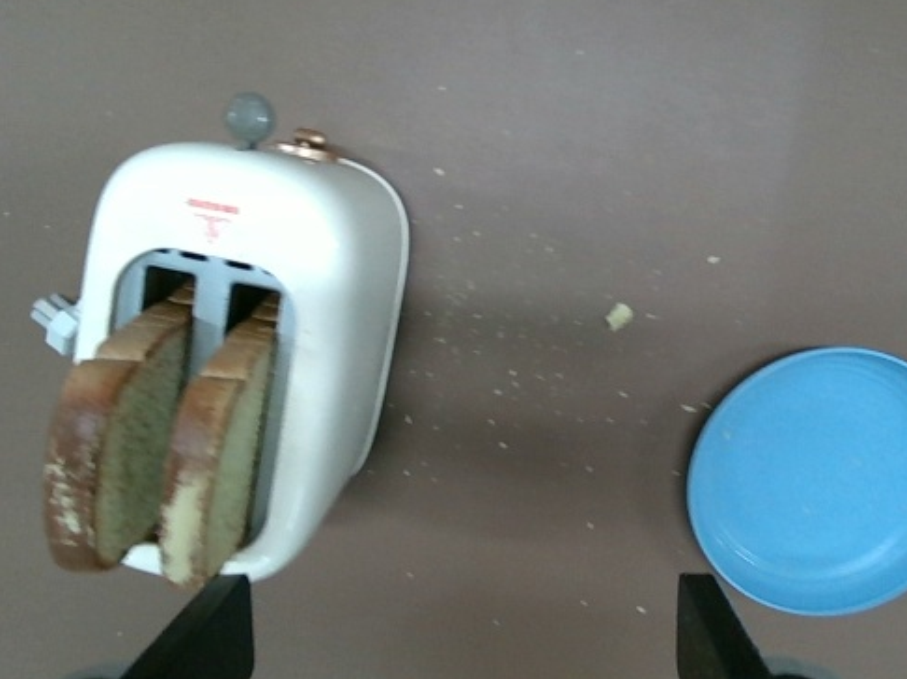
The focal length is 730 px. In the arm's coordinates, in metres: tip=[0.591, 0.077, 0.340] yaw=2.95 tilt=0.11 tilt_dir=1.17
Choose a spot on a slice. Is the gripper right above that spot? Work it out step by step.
Slice: pixel (114, 418)
Spot straight below the gripper: (508, 306)
Error right in the image: about -0.154 m
Error up in the image: about 0.000 m
Image right, in the arm's axes = (cos(yaw), sin(yaw)) = (cos(2.95), sin(2.95)) = (-0.982, 0.190)
Image up, in the arm's axes = (-sin(yaw), cos(yaw)) = (-0.190, -0.982)
Move = error right * image right + error up * image up = -0.154 * (-0.982, 0.190) + 0.000 * (-0.190, -0.982) = (0.151, -0.029) m
Target = tip + move = (0.591, 0.077) + (0.151, -0.029) = (0.742, 0.048) m
Length of the move = sqrt(0.151^2 + (-0.029)^2) = 0.154 m
Lined up (within 0.02 m)? 0.154 >= 0.02, so no
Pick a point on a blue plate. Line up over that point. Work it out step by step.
Blue plate: pixel (831, 474)
Spot straight below the gripper: (508, 306)
Error right in the image: about 0.230 m
Error up in the image: about -0.126 m
Image right, in the arm's axes = (cos(yaw), sin(yaw)) = (cos(2.95), sin(2.95)) = (-0.982, 0.190)
Image up, in the arm's axes = (-sin(yaw), cos(yaw)) = (-0.190, -0.982)
Move = error right * image right + error up * image up = 0.230 * (-0.982, 0.190) + (-0.126) * (-0.190, -0.982) = (-0.202, 0.167) m
Target = tip + move = (0.591, 0.077) + (-0.202, 0.167) = (0.389, 0.244) m
Length of the move = sqrt((-0.202)^2 + 0.167^2) = 0.262 m
Lined up before moving (within 0.02 m)? 0.262 >= 0.02, so no
